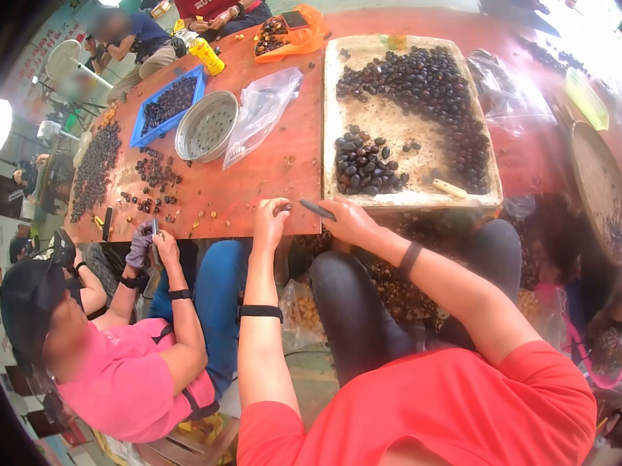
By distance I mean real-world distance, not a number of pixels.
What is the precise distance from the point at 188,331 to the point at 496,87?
1.080 metres

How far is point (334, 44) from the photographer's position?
1.970 ft

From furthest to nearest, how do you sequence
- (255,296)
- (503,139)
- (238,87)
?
(238,87)
(503,139)
(255,296)

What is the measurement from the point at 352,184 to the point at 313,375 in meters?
0.826

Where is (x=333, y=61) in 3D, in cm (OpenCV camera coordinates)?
(5.5, -52.8, 59.6)

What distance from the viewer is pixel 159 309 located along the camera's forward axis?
0.860m

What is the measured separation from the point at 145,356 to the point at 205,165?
0.550 m

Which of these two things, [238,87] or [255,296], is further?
[238,87]

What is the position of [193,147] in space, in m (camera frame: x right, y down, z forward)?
(-0.383, -0.273, 0.670)

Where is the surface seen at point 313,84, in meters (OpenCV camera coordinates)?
(-0.003, -0.442, 0.614)

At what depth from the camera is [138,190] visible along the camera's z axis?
2.438 feet

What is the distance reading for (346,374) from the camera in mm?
455

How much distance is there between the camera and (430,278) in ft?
1.105

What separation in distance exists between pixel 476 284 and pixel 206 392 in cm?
70.2

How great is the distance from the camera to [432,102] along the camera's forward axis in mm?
508

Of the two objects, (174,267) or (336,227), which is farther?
(174,267)

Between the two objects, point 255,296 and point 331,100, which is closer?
point 255,296

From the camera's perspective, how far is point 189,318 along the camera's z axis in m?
0.508

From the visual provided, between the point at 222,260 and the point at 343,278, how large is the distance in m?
0.286

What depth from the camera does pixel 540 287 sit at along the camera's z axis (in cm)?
64.7

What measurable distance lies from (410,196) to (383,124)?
8.38 inches

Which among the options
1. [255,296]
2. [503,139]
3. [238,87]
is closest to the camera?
[255,296]

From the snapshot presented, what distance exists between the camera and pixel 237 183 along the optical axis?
62.1 cm
